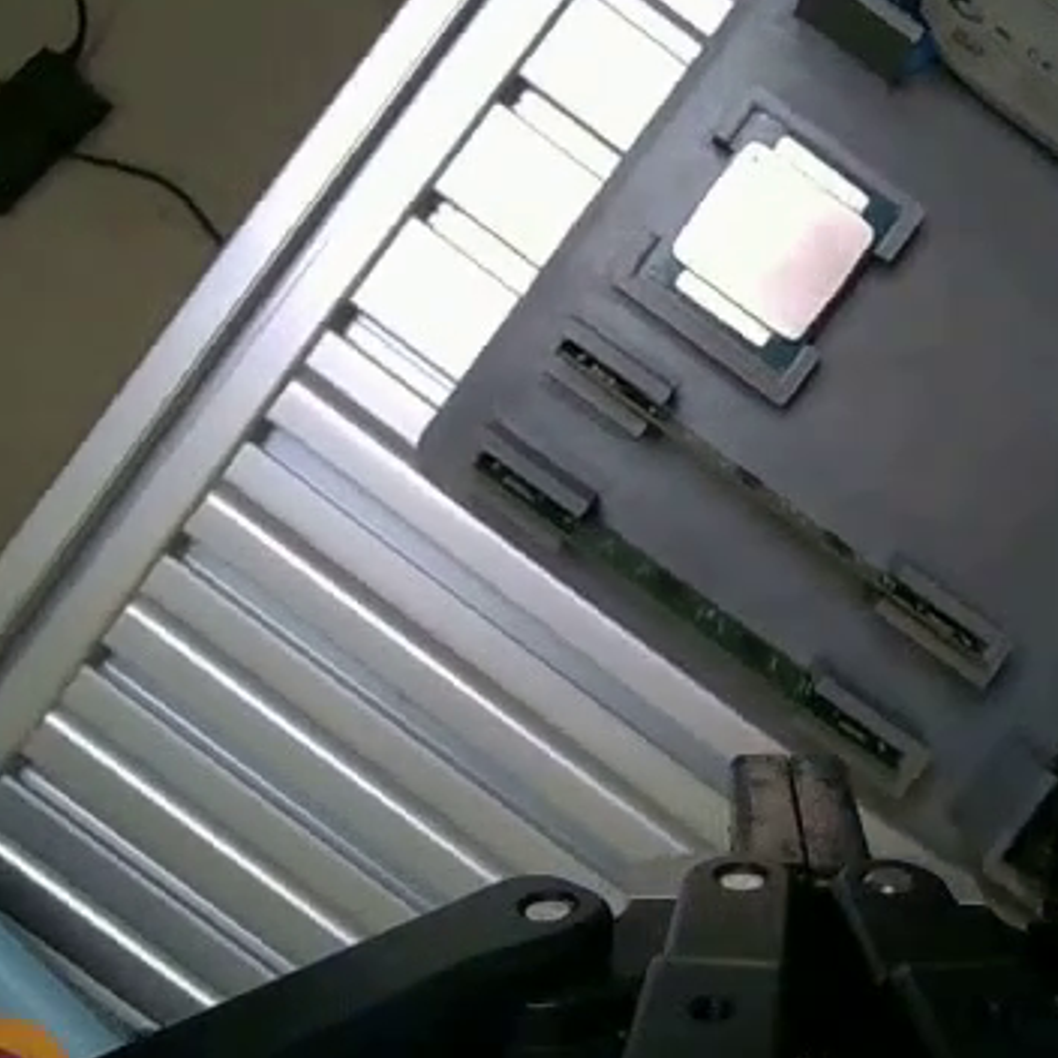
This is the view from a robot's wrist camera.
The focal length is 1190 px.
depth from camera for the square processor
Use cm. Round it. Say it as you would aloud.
thirty-one centimetres
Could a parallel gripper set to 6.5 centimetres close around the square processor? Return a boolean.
true
